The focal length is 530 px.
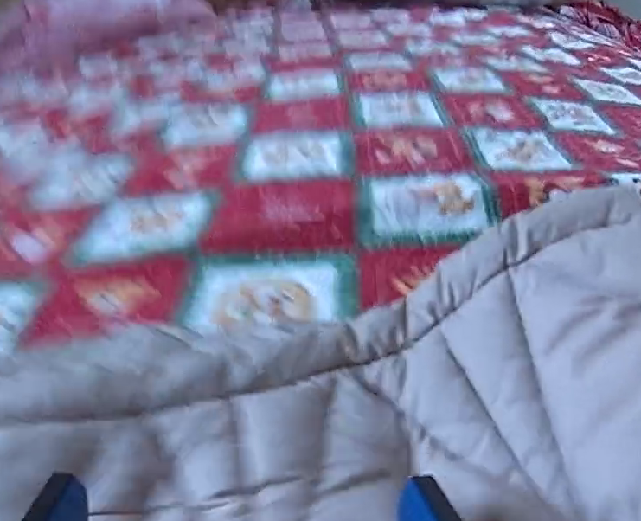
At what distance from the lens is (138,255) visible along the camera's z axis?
1.030ft

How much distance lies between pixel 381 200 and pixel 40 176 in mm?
323

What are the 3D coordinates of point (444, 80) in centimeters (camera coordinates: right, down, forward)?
(14.1, -20.3, 56.1)

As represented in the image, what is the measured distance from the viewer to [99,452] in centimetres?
14.2

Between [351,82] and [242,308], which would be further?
[351,82]

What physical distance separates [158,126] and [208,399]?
16.70 inches

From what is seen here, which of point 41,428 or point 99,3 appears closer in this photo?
point 41,428

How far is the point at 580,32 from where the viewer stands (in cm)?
87.7

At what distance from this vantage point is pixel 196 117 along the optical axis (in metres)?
0.525

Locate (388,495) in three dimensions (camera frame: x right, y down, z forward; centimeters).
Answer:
(1.9, 5.9, 12.6)

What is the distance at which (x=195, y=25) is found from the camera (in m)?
1.080

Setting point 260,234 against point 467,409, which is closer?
point 467,409

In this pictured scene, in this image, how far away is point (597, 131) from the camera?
0.456 m

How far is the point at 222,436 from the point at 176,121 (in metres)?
0.441

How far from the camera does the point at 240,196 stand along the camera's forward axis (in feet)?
1.196

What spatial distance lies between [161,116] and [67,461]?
0.476 m

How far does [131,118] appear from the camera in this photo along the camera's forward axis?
0.558 metres

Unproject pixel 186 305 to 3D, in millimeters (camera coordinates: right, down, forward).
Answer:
(-70, 23, 270)

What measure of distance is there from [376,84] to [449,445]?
1.591 feet

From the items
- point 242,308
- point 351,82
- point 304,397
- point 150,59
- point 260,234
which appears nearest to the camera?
point 304,397

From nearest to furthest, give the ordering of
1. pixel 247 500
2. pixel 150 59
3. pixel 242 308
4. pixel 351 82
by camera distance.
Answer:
pixel 247 500 < pixel 242 308 < pixel 351 82 < pixel 150 59

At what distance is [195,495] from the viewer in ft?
0.427

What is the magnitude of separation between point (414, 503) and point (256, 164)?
1.107 ft
